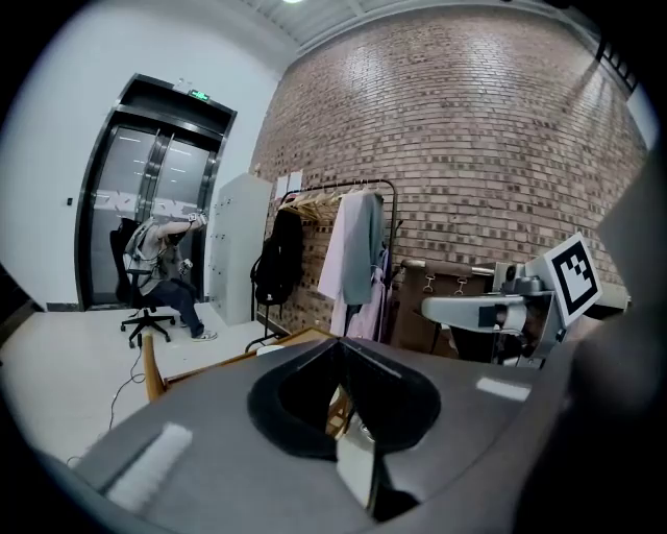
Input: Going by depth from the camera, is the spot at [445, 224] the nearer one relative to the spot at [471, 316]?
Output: No.
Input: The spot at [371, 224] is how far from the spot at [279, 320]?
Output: The spot at [279, 320] and the spot at [371, 224] sit about 148.2 centimeters from each other.
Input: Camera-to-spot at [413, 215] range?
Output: In camera coordinates, the spot at [413, 215] has a depth of 95.9 centimeters.
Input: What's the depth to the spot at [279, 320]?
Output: From the lens, the spot at [279, 320] is about 168.3 centimeters away.
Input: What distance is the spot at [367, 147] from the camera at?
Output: The estimated depth of the spot at [367, 147] from the camera is 112.9 centimeters.
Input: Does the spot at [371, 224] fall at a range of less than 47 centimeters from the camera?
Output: No.
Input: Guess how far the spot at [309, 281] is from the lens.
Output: The spot at [309, 281] has a depth from the camera of 144.7 centimeters.
